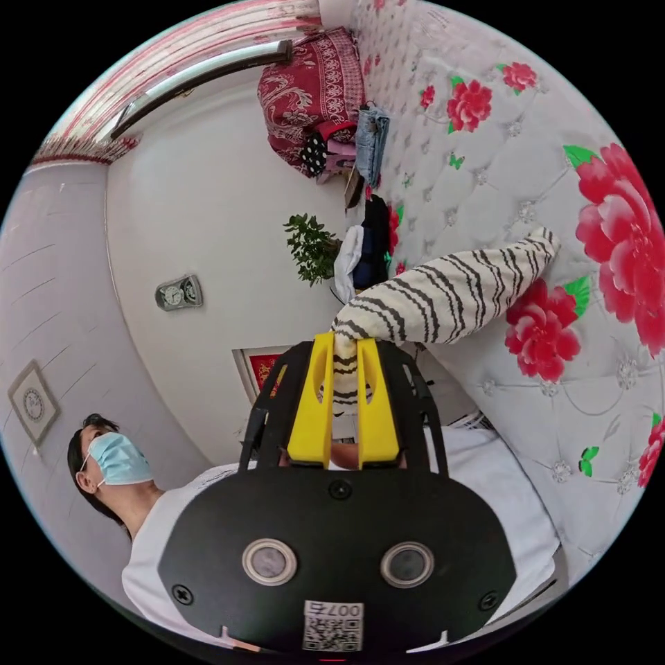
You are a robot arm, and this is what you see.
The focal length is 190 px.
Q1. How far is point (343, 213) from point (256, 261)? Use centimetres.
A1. roughly 94.4 cm

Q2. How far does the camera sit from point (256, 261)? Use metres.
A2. roughly 1.729 m

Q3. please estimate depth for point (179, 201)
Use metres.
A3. roughly 1.317 m

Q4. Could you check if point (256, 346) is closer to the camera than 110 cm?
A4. nope

